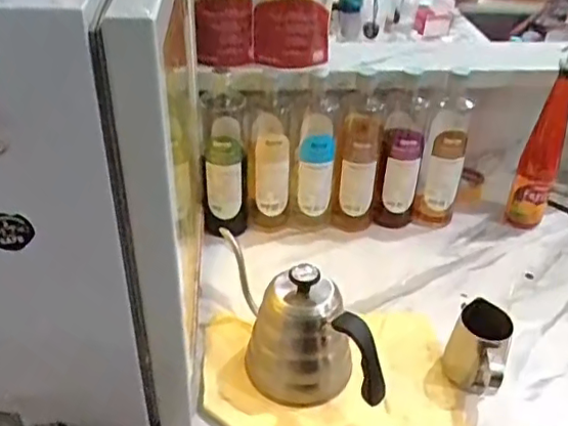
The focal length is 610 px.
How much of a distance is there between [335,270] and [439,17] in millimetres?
991

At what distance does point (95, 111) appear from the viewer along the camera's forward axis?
445 millimetres

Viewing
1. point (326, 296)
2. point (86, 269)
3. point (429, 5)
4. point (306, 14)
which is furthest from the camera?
point (429, 5)

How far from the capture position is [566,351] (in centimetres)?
79.1

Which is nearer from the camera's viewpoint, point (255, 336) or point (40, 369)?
point (40, 369)

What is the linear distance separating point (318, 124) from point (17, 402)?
1.762ft

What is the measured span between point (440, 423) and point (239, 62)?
57.0cm

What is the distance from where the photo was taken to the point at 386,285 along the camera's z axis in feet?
3.122

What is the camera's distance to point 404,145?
0.887 meters

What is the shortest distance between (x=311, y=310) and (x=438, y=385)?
205 millimetres

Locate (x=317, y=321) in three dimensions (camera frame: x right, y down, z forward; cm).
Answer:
(3.8, 12.1, 67.9)

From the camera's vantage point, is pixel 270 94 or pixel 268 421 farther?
pixel 270 94

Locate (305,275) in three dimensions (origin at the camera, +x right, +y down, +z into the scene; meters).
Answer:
(0.024, 0.070, 0.678)

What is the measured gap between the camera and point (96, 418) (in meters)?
0.634

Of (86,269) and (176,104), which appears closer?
(86,269)

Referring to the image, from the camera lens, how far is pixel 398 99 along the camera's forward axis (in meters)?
0.866

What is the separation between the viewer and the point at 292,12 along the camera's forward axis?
0.847m

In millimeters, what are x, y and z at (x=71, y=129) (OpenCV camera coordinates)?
(-163, -64, 464)

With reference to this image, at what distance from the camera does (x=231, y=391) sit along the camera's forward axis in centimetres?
71.9

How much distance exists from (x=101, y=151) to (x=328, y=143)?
46.3 centimetres

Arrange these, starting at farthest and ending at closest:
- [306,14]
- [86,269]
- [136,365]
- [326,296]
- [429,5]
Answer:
[429,5], [306,14], [326,296], [136,365], [86,269]

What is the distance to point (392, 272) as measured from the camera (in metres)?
0.947

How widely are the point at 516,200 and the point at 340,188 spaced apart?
28.3 cm
